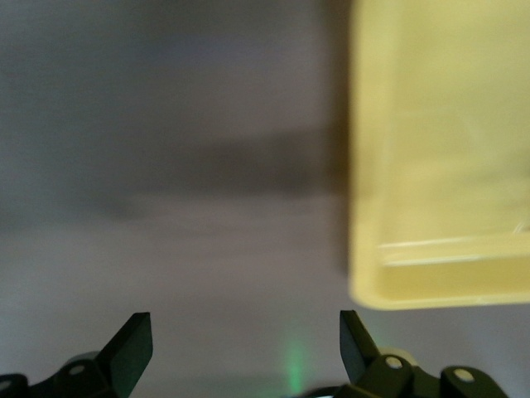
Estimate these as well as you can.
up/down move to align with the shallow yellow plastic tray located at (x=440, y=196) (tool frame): up 6cm
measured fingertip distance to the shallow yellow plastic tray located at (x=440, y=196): 15cm
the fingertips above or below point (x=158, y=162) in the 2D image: below
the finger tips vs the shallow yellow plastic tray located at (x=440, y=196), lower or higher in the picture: lower
